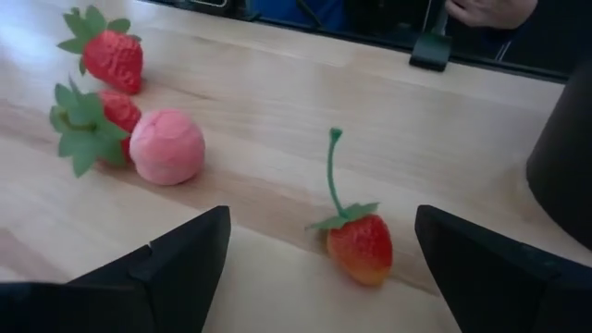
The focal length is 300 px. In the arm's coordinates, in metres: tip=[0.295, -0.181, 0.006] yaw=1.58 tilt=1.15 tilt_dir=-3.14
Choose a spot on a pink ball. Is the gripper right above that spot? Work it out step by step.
Pink ball: pixel (166, 146)
Where the gripper would land: (325, 226)
Error right in the picture ≈ -0.065 m
Error up in the picture ≈ 0.031 m
Picture right, in the arm's axes = (cos(yaw), sin(yaw)) = (cos(1.58), sin(1.58)) = (-0.009, 1.000)
Picture up, in the arm's axes = (-sin(yaw), cos(yaw)) = (-1.000, -0.009)
Move = error right * picture right + error up * picture up = -0.065 * (-0.009, 1.000) + 0.031 * (-1.000, -0.009) = (-0.030, -0.065) m
Goal = tip + move = (0.295, -0.181) + (-0.030, -0.065) = (0.265, -0.246) m
Length of the move = sqrt((-0.030)^2 + (-0.065)^2) = 0.072 m
Lined up (within 0.02 m)? 0.072 >= 0.02, so no
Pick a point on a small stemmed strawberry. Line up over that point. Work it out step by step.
Small stemmed strawberry: pixel (360, 249)
Where the gripper would land: (325, 226)
Error right in the picture ≈ 0.012 m
Error up in the picture ≈ -0.010 m
Picture right, in the arm's axes = (cos(yaw), sin(yaw)) = (cos(1.58), sin(1.58)) = (-0.009, 1.000)
Picture up, in the arm's axes = (-sin(yaw), cos(yaw)) = (-1.000, -0.009)
Move = error right * picture right + error up * picture up = 0.012 * (-0.009, 1.000) + (-0.010) * (-1.000, -0.009) = (0.010, 0.012) m
Goal = tip + move = (0.295, -0.181) + (0.010, 0.012) = (0.305, -0.169) m
Length of the move = sqrt(0.010^2 + 0.012^2) = 0.016 m
Lined up already (within 0.02 m)? 0.016 < 0.02, so yes
